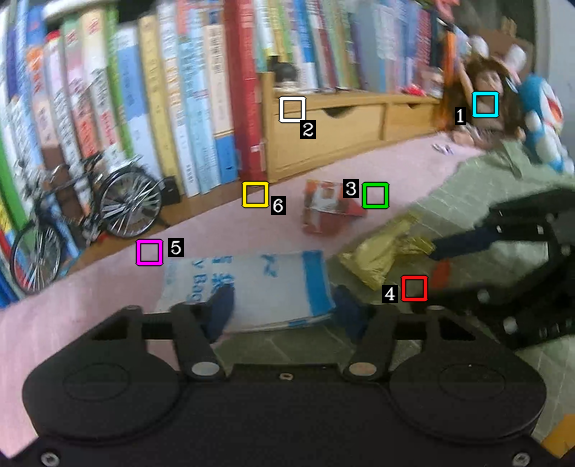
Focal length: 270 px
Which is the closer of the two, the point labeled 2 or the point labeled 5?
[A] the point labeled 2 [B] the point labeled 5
B

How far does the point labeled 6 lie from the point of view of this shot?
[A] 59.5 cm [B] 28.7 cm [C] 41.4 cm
B

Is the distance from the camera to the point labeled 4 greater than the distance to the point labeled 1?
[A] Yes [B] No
B

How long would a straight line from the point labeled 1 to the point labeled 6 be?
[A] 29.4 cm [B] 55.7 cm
B

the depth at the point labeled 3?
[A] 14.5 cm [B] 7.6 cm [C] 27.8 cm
C

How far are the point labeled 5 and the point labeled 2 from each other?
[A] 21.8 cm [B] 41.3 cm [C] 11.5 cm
A

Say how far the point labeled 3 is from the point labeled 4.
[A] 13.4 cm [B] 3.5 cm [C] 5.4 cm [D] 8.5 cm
A

